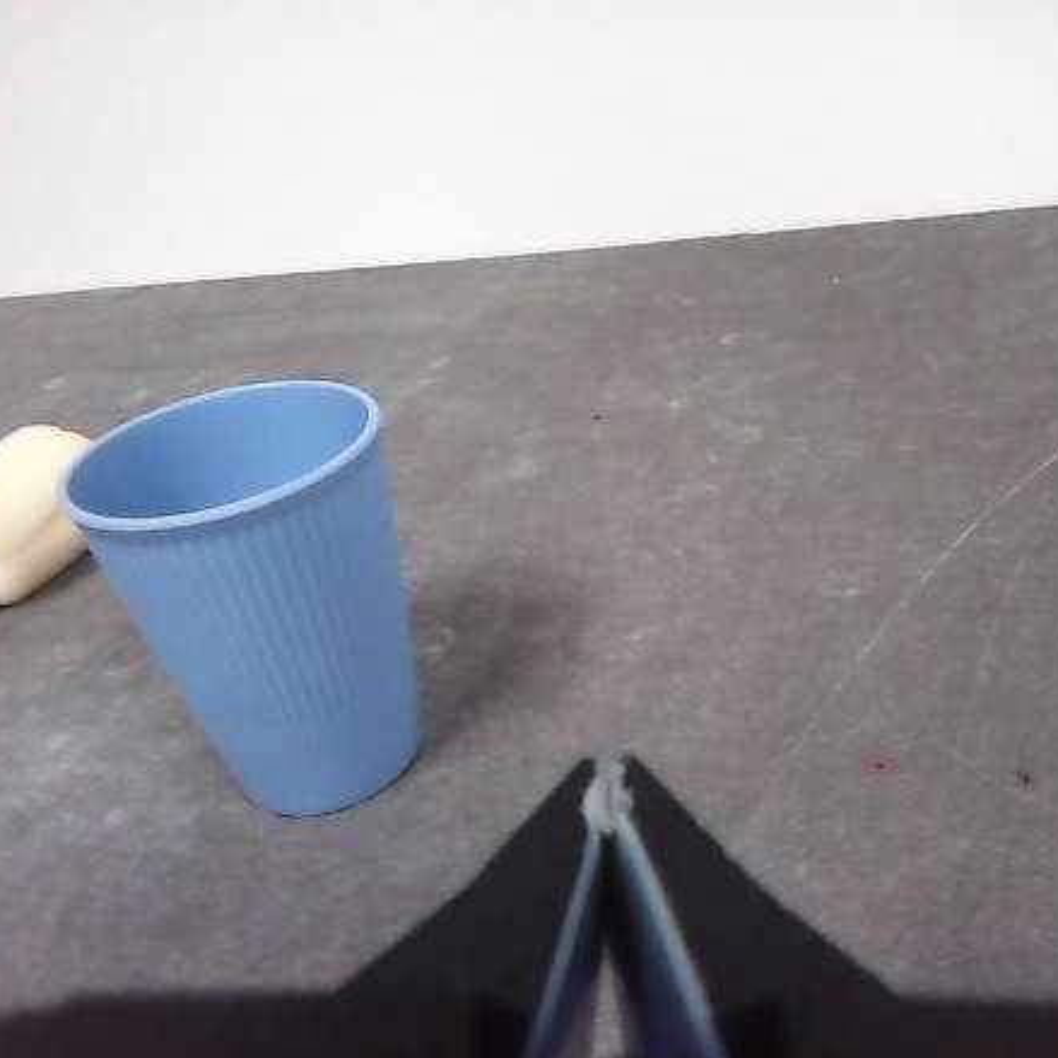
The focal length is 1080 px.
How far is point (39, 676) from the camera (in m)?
0.398
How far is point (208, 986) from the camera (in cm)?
27.0
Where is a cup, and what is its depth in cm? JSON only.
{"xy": [261, 656], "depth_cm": 27.3}
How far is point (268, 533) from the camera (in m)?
0.253
